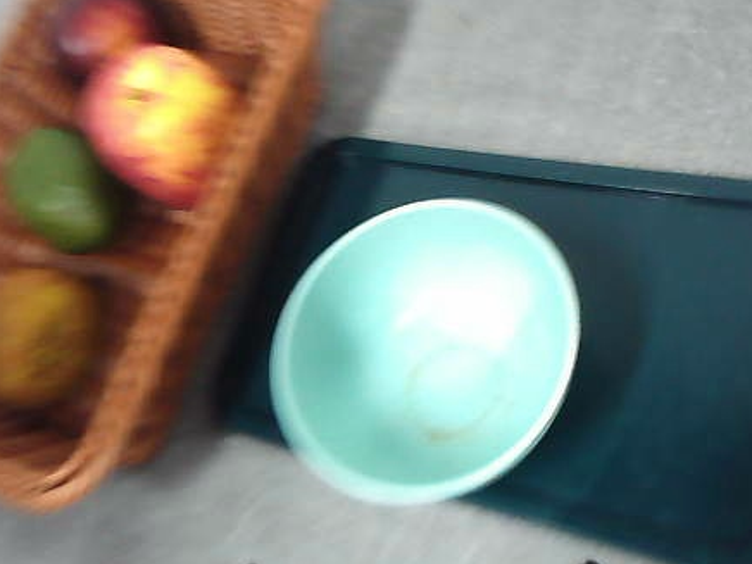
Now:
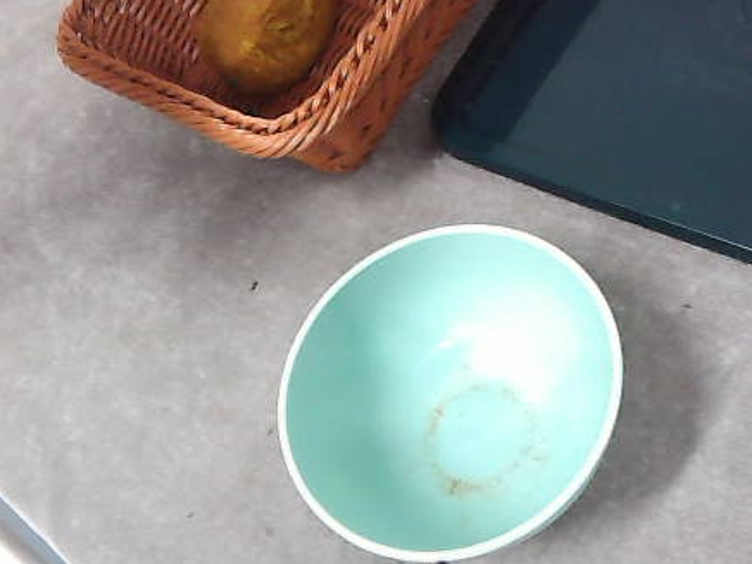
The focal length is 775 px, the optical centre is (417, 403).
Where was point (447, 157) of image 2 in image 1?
[234, 437]
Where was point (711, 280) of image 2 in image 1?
[482, 541]
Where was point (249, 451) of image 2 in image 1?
out of view
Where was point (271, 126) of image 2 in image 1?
[47, 483]
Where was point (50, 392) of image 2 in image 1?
out of view
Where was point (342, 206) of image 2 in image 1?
[145, 498]
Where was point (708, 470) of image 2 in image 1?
out of view
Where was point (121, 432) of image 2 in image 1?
out of view
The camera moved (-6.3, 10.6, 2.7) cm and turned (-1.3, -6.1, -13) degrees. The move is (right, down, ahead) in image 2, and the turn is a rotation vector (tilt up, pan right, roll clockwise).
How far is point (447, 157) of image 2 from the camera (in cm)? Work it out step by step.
Match in image 1: (234, 437)
Lens distortion: small
With the camera's turn undone = (234, 437) rotated by (1.3, 6.1, 13) degrees = (318, 387)
Shift in y = 387 - 157 = 230 px
Pixels from centre = 387 - 403 = -16 px
Depth = (focal length * move down - pixels from centre * move ahead) / shift = (775 * 10.6 - (-16) * 2.7) / 230 = (8215 - (-43.2)) / 230 = 8258.2 / 230 = 35.9 cm
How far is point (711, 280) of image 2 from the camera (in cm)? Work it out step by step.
Match in image 1: (482, 541)
Lens distortion: small
With the camera's turn undone = (482, 541) rotated by (1.3, 6.1, 13) degrees = (534, 545)
Shift in y = 545 - 280 = 265 px
Pixels from centre = 545 - 403 = 142 px
Depth = (focal length * move down - pixels from centre * move ahead) / shift = (775 * 10.6 - 142 * 2.7) / 265 = (8215 - 383.4) / 265 = 7831.6 / 265 = 29.6 cm
